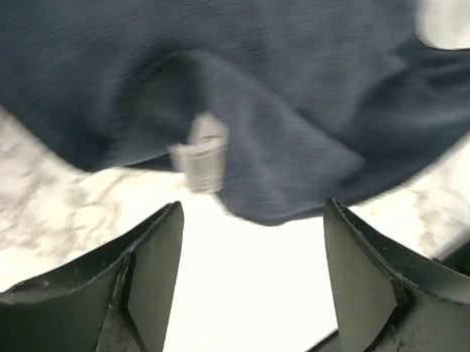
Quick sanity check: is the dark navy towel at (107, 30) closer than 12cm to the end effector tips? Write 1 for yes and 0 for no.
Answer: 1
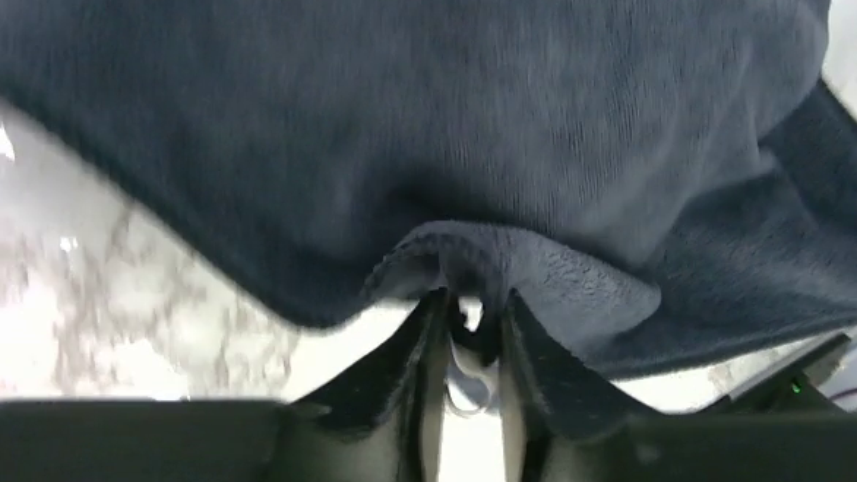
Quick sanity check: is the dark navy towel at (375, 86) closer than 4cm to the end effector tips? Write 1 for yes and 0 for no.
Answer: 0
